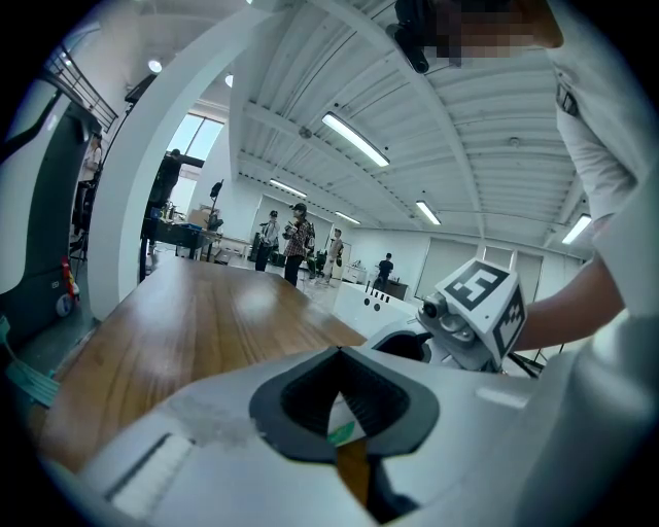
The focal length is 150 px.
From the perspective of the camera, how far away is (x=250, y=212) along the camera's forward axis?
497.2 centimetres

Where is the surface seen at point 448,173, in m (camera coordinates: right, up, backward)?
(2.001, 1.618, -2.105)

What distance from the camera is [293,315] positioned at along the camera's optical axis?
0.465m

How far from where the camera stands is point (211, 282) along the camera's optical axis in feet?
1.551

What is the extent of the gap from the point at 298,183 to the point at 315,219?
3.915ft

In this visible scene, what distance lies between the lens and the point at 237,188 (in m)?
4.575

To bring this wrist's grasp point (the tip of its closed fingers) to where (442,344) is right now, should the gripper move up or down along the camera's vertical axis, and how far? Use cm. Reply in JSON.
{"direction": "down", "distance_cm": 2.6}

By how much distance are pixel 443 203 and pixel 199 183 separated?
721.1cm

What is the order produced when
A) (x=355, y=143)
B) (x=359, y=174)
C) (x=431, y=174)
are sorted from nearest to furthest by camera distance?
(x=355, y=143) → (x=431, y=174) → (x=359, y=174)

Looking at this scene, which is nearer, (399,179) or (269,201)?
(399,179)

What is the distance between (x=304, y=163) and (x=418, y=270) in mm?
4252

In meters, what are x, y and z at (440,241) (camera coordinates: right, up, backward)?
(3.185, 0.741, -4.087)

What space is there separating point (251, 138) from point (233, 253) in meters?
3.461

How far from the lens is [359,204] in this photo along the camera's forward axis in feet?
15.518

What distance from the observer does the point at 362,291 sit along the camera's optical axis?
7.814 feet

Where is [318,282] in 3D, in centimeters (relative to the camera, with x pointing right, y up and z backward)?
(-43.2, -48.8, -456.1)

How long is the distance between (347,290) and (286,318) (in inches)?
88.82

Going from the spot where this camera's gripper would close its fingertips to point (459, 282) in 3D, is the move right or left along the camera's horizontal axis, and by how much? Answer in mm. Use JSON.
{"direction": "right", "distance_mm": 132}

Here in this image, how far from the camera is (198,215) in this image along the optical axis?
396.2 cm

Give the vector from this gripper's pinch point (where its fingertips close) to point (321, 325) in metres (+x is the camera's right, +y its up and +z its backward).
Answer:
(-0.043, -0.127, -0.342)

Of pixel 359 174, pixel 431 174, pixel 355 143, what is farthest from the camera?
pixel 359 174

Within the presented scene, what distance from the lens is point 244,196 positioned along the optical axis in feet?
15.558

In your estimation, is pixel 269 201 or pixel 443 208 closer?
pixel 443 208

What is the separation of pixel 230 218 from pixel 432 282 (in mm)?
6857

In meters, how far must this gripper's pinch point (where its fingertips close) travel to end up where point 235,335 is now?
0.281

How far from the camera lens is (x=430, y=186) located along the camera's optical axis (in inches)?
106.04

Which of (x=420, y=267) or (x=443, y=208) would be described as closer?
(x=443, y=208)
